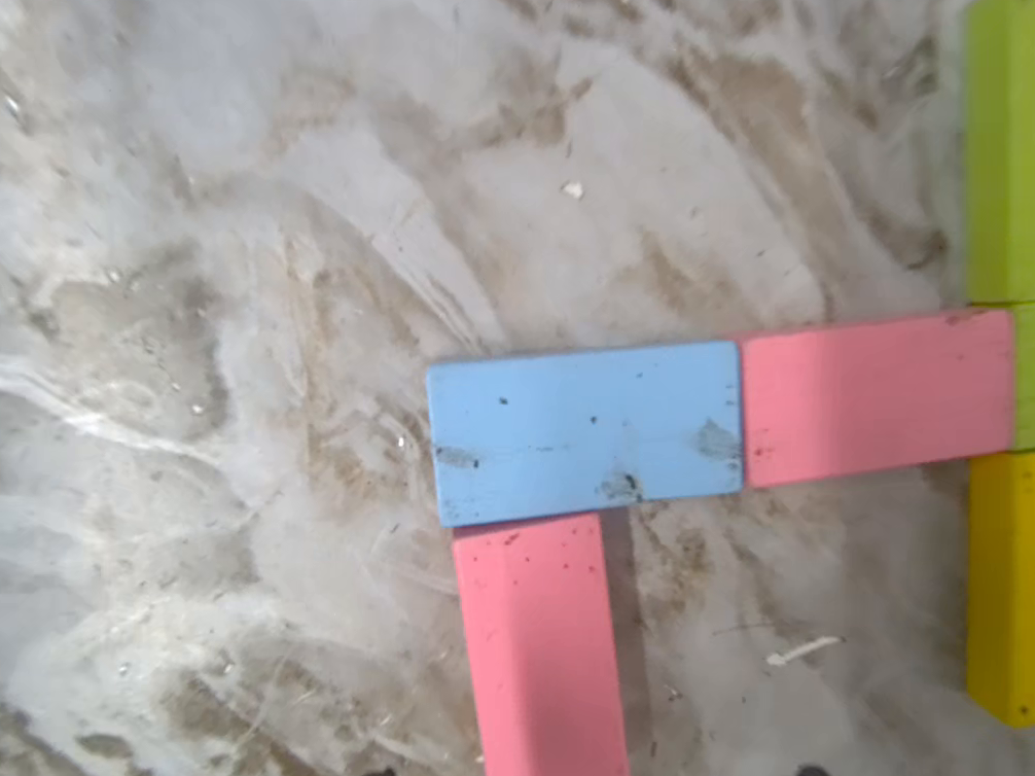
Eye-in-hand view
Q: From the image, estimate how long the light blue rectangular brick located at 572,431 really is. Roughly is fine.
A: 60mm
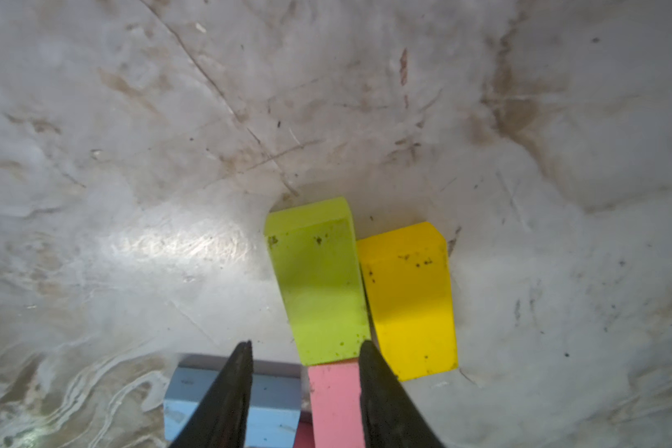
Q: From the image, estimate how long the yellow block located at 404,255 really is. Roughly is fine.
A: 58mm
